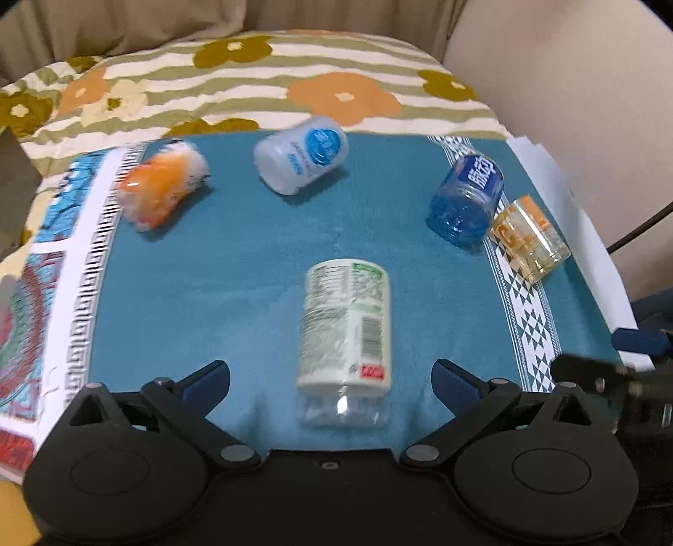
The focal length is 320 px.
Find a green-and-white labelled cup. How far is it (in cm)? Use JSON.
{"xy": [345, 332], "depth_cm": 17.8}
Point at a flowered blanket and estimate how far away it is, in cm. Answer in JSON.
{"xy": [337, 93], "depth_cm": 67.3}
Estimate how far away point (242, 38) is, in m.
0.75
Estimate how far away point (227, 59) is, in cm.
70.3
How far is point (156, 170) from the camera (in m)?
0.23
